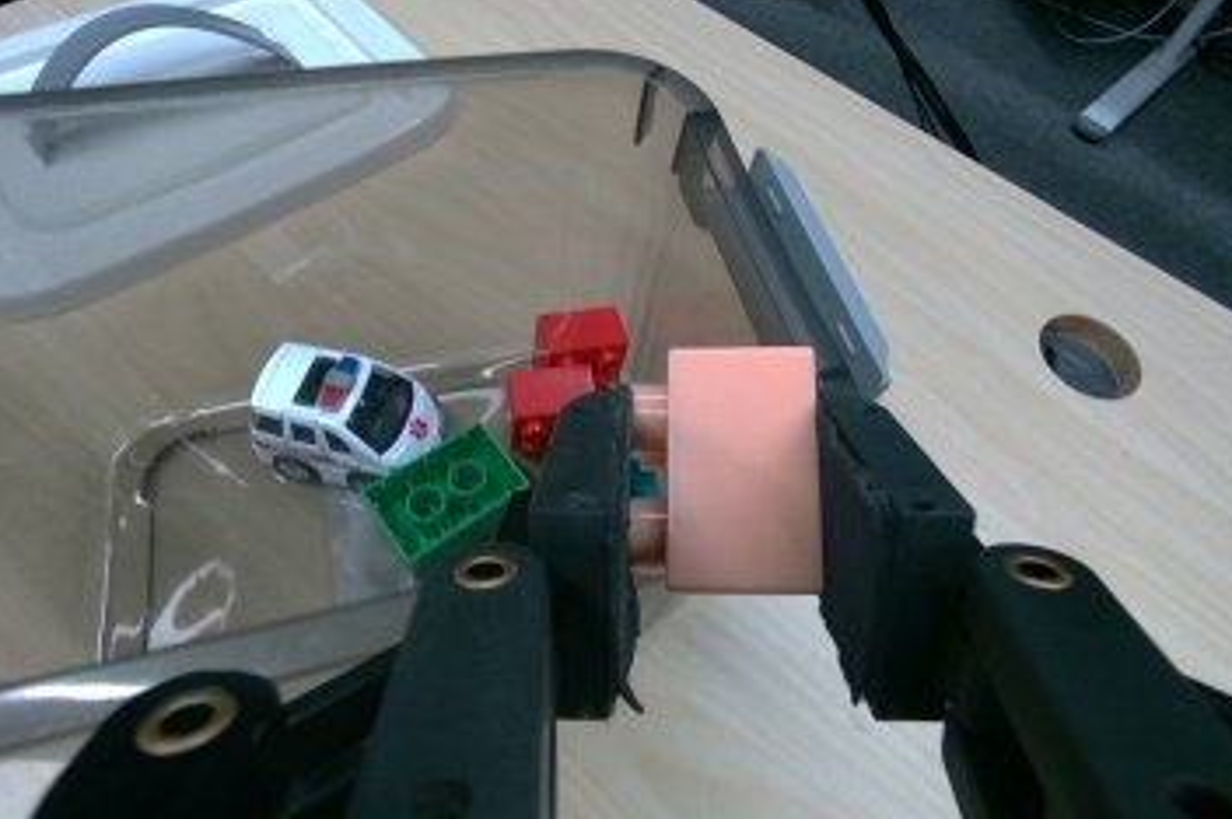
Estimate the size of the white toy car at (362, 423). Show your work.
True size ≈ 6.2 cm
Edge pixels: (254, 404), (440, 437)
Size in pixels = sqrt((440 - 254)^2 + (437 - 404)^2) = 189 px
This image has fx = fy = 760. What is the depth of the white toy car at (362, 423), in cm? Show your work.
Depth = focal length * true size / size in pixels = 760 * 6.2 / 189 = 24.9 cm
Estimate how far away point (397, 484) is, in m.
0.262
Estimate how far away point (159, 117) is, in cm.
20.4
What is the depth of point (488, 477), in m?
0.269
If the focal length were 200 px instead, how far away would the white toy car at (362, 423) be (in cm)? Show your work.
Depth = focal length * true size / size in pixels = 200 * 6.2 / 189 = 6.6 cm
